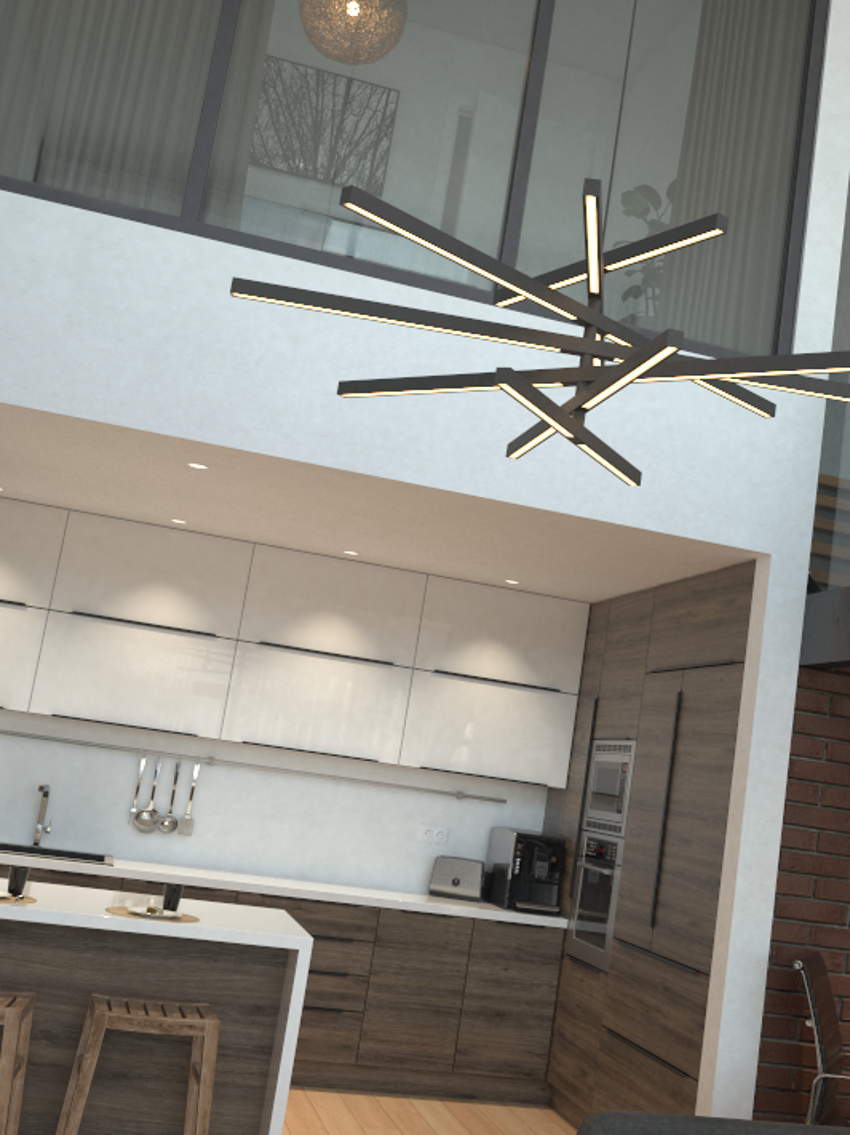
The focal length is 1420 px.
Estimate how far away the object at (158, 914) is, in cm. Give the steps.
Edges: (106, 908), (199, 919)
True size: about 30.7 cm
Size in the image = sqrt((199 - 106)^2 + (919 - 908)^2) = 94 px
Depth = focal length * true size / size in the image = 1420 * 30.7 / 94 = 463.8 cm
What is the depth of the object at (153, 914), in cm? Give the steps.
Edges: (128, 910), (185, 916)
True size: about 18.7 cm
Size in the image = sqrt((185 - 128)^2 + (916 - 910)^2) = 57 px
Depth = focal length * true size / size in the image = 1420 * 18.7 / 57 = 465.9 cm
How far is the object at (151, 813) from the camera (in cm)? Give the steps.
Edges: (160, 759), (160, 833)
True size: about 35.2 cm
Size in the image = 833 - 759 = 74 px
Depth = focal length * true size / size in the image = 1420 * 35.2 / 74 = 675.5 cm
